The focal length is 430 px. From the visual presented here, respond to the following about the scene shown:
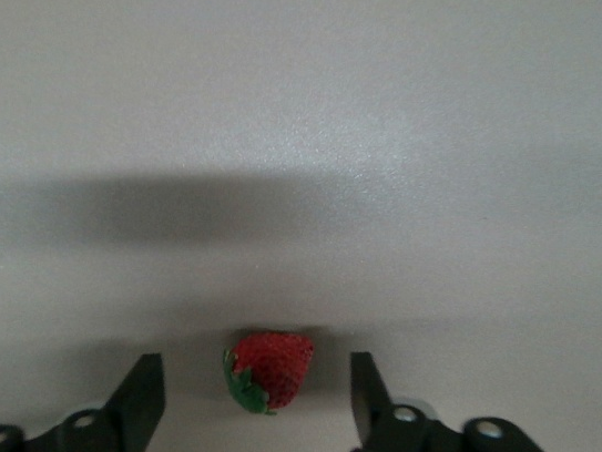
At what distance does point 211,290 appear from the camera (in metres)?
0.176

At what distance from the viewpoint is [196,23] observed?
165 millimetres

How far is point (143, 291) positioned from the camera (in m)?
0.174

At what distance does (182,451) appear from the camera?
18.2cm

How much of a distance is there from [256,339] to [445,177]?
101mm

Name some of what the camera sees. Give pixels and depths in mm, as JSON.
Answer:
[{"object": "strawberry", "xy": [269, 370], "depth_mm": 165}]

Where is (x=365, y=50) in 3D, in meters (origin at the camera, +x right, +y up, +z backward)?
(0.026, 0.071, -0.171)

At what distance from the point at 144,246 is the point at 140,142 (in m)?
0.042

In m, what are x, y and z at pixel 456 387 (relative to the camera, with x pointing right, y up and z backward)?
(0.067, -0.069, -0.188)

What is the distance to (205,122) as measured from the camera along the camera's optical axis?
0.554ft

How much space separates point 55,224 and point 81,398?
0.241 feet

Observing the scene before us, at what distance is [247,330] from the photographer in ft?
0.590

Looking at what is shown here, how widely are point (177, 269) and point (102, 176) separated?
0.048 m

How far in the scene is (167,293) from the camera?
0.573ft

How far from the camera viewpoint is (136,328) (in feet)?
0.575
